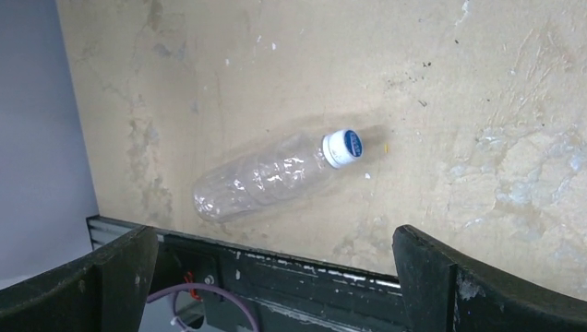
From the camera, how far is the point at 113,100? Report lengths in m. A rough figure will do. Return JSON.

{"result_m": 0.63}

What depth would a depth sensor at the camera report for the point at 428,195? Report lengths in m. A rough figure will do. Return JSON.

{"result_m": 0.34}

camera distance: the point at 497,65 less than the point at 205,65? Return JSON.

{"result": true}

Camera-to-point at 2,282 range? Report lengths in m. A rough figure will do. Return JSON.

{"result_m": 0.65}

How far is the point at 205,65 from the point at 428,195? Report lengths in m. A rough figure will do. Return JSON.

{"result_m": 0.30}

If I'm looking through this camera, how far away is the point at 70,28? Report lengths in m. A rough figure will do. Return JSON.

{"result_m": 0.68}

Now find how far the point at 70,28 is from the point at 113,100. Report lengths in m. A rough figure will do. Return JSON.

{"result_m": 0.17}

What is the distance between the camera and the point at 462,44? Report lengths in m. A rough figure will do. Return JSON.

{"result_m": 0.31}

